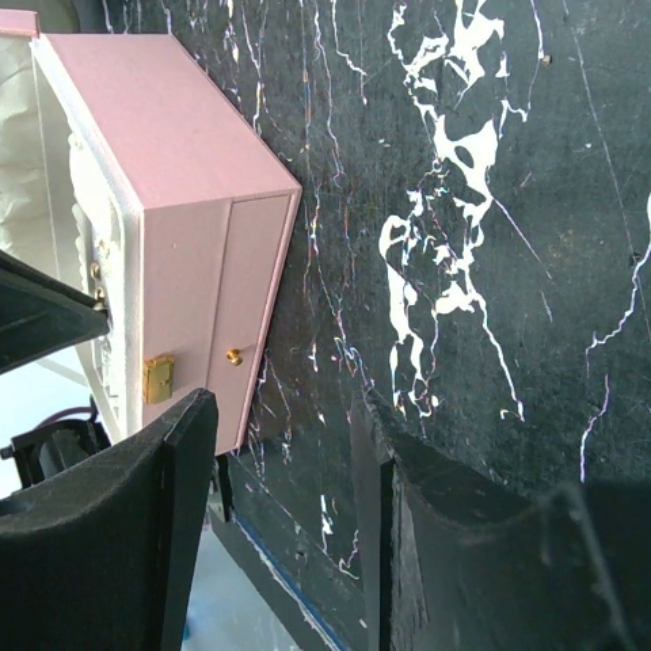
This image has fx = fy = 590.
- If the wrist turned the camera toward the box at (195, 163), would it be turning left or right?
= left
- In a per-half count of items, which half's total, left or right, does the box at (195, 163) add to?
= left
